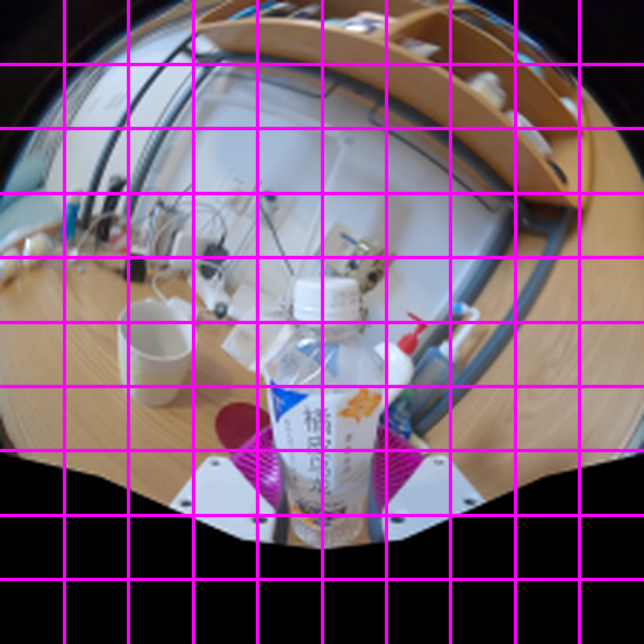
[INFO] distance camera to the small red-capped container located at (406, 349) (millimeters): 338
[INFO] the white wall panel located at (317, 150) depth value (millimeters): 438
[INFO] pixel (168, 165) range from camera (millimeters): 448
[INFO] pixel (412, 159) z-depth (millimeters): 431
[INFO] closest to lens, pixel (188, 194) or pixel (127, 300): pixel (127, 300)
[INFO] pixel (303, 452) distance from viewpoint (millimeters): 96
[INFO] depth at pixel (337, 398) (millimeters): 84
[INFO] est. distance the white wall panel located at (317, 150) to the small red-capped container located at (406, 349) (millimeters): 427
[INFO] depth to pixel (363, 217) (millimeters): 488
